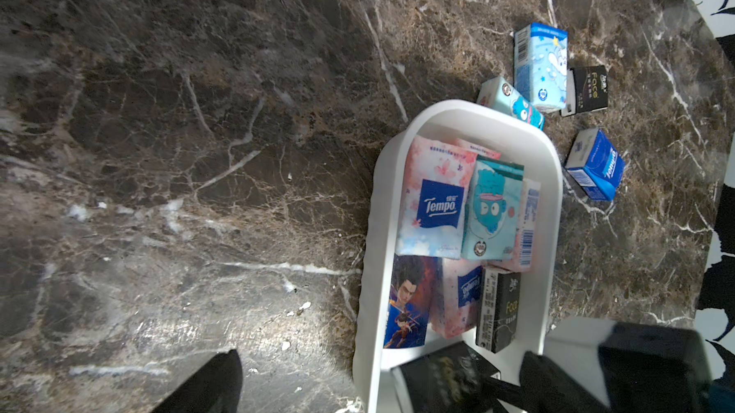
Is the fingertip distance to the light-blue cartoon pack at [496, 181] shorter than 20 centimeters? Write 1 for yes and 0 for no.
1
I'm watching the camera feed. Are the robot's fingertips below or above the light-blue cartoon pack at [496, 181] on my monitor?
below
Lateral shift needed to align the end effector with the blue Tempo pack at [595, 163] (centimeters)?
23.9 centimeters right
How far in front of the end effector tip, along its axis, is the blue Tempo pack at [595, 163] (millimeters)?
244 millimeters
